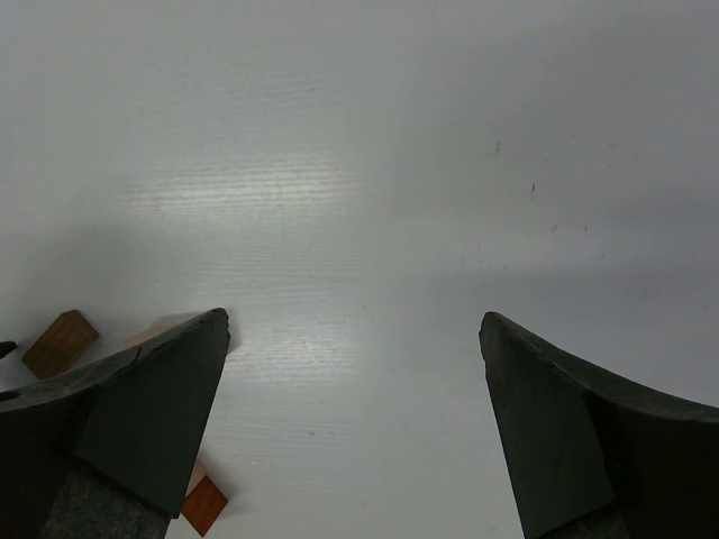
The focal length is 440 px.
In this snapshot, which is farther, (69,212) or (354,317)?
(69,212)

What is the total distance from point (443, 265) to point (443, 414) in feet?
0.36

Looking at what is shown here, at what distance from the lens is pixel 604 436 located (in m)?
0.07

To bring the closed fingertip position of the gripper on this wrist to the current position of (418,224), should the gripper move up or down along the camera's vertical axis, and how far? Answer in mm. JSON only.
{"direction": "up", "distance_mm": 49}

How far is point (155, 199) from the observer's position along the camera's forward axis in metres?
0.33

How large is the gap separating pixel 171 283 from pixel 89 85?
16.0cm

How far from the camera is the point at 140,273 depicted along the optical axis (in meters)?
0.34

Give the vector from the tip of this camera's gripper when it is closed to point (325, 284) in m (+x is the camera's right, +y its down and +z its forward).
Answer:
(-0.026, -0.006, 0.174)

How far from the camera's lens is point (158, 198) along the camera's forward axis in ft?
1.09

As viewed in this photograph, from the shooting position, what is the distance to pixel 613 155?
11.17 inches

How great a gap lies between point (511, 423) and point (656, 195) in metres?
0.24

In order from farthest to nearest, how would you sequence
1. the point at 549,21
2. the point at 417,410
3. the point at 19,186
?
the point at 19,186
the point at 417,410
the point at 549,21

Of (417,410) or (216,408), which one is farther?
(216,408)

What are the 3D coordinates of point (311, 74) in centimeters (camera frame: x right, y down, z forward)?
(-3.9, -13.3, 30.4)

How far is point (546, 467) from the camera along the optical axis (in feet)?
0.30

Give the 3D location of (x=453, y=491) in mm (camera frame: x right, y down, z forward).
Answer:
(64, 169, 331)

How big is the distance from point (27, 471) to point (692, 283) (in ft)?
1.13

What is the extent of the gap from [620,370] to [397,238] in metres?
0.18

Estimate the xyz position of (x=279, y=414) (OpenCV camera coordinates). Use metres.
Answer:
(-0.070, 0.115, 0.343)

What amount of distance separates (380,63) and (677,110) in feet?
0.63

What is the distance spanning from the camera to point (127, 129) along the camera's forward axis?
32.8 cm

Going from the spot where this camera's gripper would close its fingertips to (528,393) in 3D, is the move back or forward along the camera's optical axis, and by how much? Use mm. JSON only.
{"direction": "back", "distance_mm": 45}

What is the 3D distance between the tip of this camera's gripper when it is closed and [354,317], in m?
0.17

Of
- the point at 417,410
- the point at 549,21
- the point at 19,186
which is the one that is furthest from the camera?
the point at 19,186

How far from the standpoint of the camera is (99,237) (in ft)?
1.13

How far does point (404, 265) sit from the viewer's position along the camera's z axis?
0.31 m

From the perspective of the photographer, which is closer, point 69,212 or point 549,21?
point 549,21
